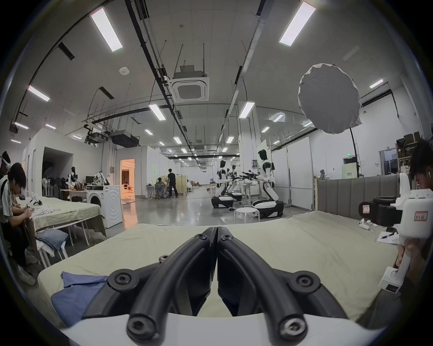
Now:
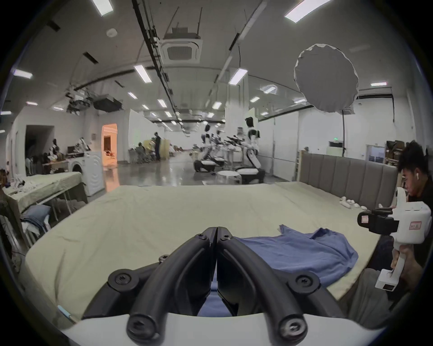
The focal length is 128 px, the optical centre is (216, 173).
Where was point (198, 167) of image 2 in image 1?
[216, 203]
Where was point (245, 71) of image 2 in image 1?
[253, 103]
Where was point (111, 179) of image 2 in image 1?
[129, 213]
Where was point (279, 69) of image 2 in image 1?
[284, 96]
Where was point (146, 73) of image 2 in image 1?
[160, 111]
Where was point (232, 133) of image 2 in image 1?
[247, 167]
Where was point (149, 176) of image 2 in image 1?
[167, 212]
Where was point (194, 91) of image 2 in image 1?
[207, 127]
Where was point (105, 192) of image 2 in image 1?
[123, 227]
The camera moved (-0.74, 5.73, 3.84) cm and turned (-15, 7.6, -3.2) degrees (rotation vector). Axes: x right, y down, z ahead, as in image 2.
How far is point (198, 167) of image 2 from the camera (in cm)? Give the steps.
Match in image 1: (216, 203)
Lens distortion: small
Corrected for the turn = (216, 203) rotated by (15, -7.6, 3.2) degrees = (198, 169)
Parallax in y = 169 - 167 = 2 px, too small to triangulate
Depth ≈ 406.2 cm
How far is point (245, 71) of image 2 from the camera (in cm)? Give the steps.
Match in image 1: (253, 103)
Lens distortion: too large to triangulate
Depth ≈ 323.5 cm
